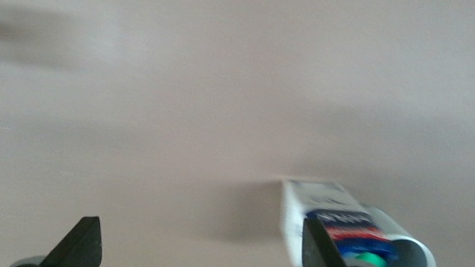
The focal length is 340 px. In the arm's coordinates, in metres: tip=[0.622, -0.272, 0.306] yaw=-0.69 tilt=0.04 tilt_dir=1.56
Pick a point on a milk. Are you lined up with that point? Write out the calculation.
Milk: pixel (345, 223)
Going straight down, the gripper lands at: (221, 141)
Error right in the image ≈ 0.127 m
Error up in the image ≈ -0.065 m
Image right, in the arm's axes = (cos(yaw), sin(yaw)) = (cos(-0.69), sin(-0.69)) = (0.771, -0.637)
Image up, in the arm's axes = (-sin(yaw), cos(yaw)) = (0.637, 0.771)
Move = error right × image right + error up × image up = 0.127 × (0.771, -0.637) + (-0.065) × (0.637, 0.771) = (0.057, -0.131) m
New position = tip + move = (0.622, -0.272) + (0.057, -0.131) = (0.679, -0.403) m
Length of the move = √(0.057² + (-0.131)²) = 0.143 m
Lined up (within 0.02 m)? 0.143 ≥ 0.02, so no
